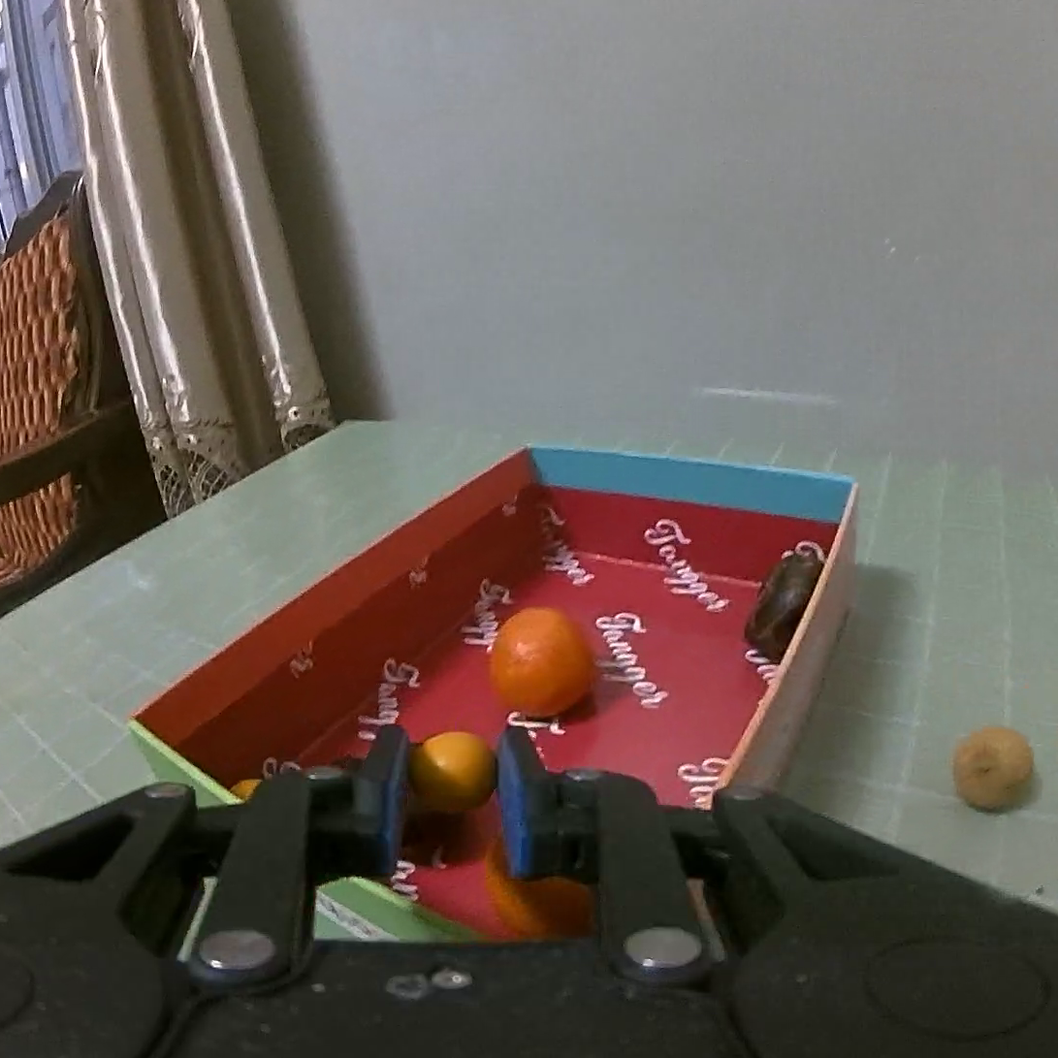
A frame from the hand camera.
How wide does the hand have to open to take the small orange fruit at pixel column 543, row 663, in metres? A rough figure will do. Tell me briefly.
roughly 0.04 metres
So how far away from us is the small orange fruit at pixel column 543, row 663 in this picture, in metres? A rough figure will do. Tell me briefly.
About 0.25 metres from the camera.
